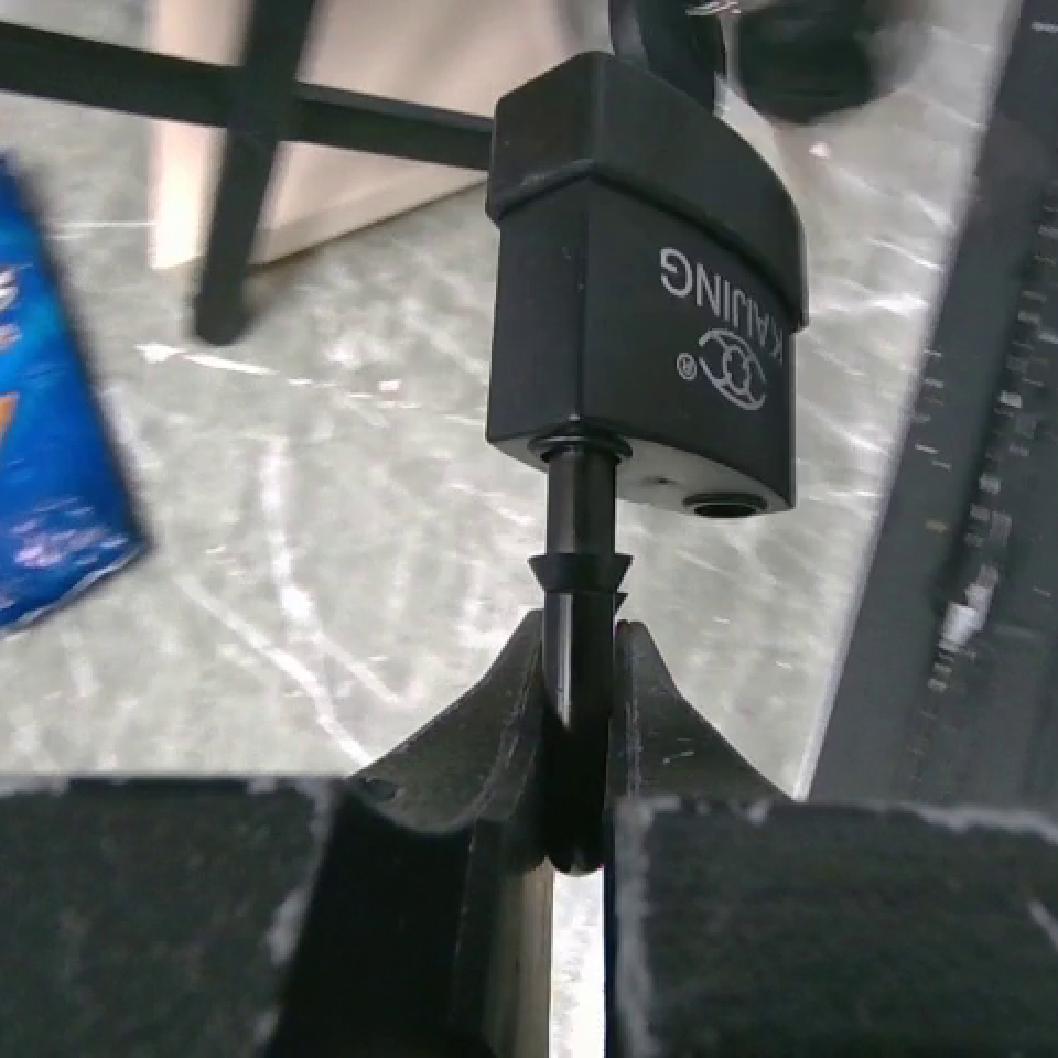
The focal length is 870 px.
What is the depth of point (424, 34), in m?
0.473
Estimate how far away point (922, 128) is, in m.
0.406
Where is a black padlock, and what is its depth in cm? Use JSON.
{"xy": [649, 292], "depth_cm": 10.5}
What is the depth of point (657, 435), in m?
0.104
